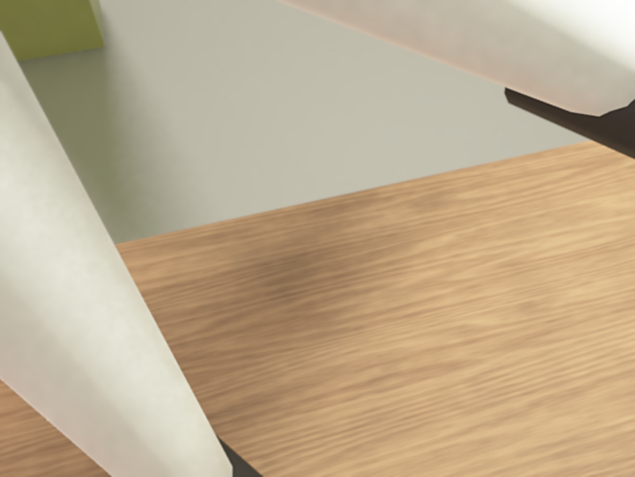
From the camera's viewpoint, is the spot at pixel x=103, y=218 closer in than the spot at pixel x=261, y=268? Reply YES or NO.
NO
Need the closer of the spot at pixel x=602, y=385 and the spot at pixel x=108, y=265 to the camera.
spot at pixel x=108, y=265
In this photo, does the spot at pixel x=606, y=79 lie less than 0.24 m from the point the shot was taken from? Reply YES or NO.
YES
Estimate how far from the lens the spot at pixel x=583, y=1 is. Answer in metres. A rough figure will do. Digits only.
0.16
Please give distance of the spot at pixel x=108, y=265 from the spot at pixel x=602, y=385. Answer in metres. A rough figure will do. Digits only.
0.47
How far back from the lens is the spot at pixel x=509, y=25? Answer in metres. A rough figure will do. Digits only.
0.15
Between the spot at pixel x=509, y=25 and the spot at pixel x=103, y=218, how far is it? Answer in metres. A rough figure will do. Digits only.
1.54
